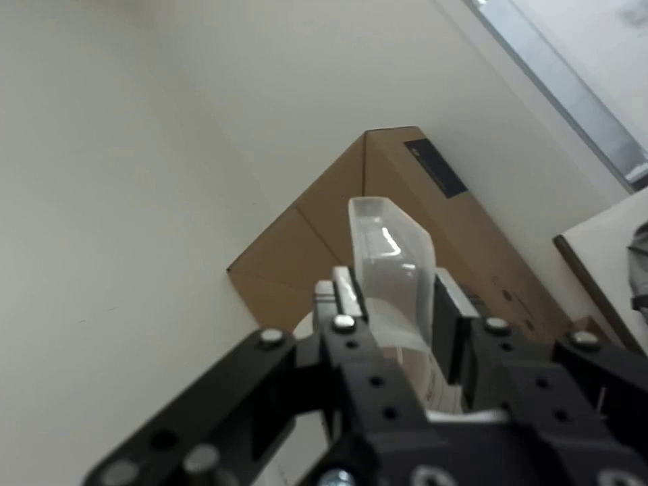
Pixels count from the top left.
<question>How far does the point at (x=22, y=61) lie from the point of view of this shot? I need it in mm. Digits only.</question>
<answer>1009</answer>
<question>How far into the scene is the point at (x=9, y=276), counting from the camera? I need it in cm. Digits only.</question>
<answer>75.4</answer>
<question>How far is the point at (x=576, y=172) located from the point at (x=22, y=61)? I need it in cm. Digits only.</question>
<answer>121.5</answer>
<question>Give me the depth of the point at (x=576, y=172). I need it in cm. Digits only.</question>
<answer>112.8</answer>
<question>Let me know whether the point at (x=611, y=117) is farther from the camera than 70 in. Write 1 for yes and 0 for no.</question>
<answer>0</answer>
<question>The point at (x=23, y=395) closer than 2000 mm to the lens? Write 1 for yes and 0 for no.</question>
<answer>1</answer>
